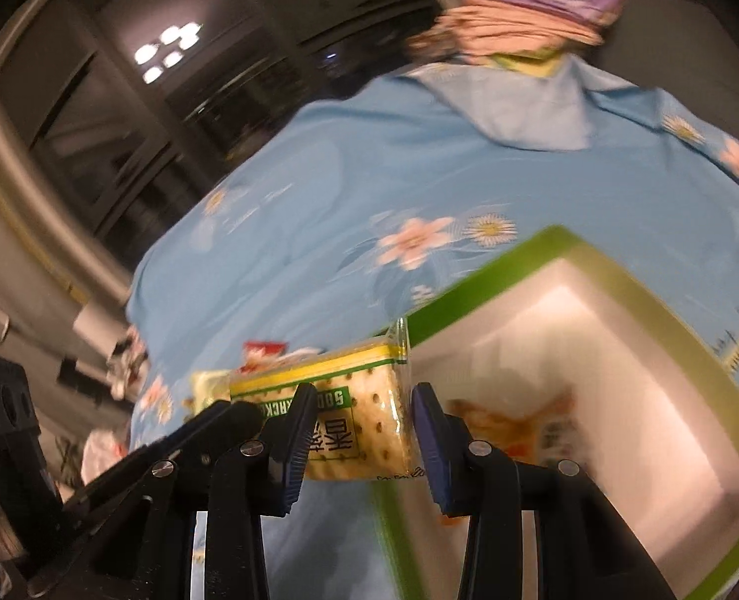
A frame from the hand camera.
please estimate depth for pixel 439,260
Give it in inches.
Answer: 13.8 in
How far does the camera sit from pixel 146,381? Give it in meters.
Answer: 0.598 m
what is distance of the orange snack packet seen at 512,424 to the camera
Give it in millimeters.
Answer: 187 mm
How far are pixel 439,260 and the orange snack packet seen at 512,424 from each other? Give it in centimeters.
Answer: 21.2 cm
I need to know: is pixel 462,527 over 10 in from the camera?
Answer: nope
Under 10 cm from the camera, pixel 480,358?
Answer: nope
